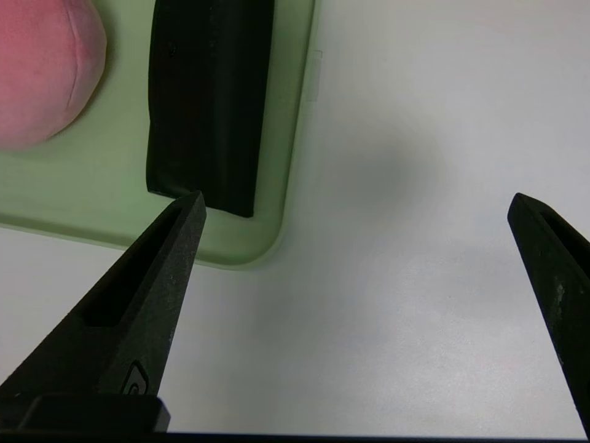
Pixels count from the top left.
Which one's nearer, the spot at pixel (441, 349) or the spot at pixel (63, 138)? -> spot at pixel (441, 349)
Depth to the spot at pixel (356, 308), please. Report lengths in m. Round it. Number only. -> 0.24
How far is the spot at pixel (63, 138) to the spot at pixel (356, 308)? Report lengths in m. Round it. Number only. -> 0.22
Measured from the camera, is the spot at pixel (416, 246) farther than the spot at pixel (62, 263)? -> no
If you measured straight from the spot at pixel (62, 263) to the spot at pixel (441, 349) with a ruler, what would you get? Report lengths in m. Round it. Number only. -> 0.26
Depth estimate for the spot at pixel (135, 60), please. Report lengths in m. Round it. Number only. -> 0.26
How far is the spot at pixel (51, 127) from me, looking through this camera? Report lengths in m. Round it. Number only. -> 0.24
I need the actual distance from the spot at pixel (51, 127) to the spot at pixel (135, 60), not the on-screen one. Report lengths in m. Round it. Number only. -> 0.07
